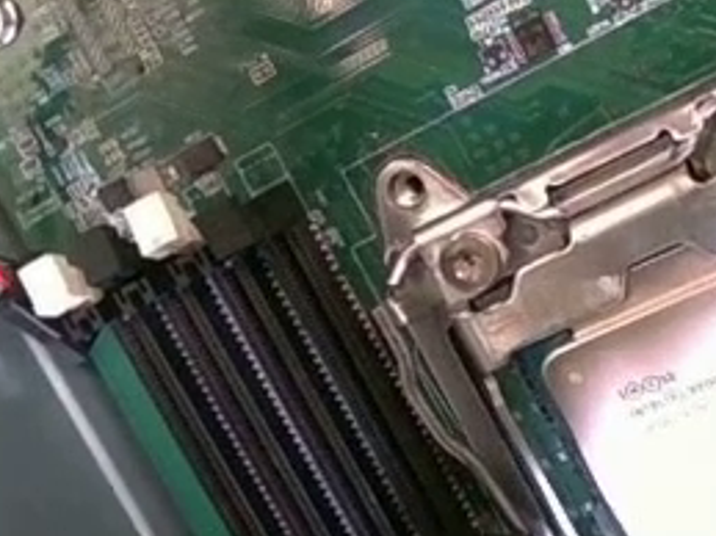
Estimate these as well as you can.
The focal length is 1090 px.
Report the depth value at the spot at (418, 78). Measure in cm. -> 15 centimeters
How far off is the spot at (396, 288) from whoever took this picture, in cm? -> 16 centimeters
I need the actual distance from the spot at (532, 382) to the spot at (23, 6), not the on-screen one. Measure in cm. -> 10 centimeters
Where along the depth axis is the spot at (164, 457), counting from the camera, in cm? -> 18 centimeters
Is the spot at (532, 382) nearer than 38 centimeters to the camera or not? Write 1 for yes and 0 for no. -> 1
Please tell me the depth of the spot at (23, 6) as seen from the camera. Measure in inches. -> 7 inches
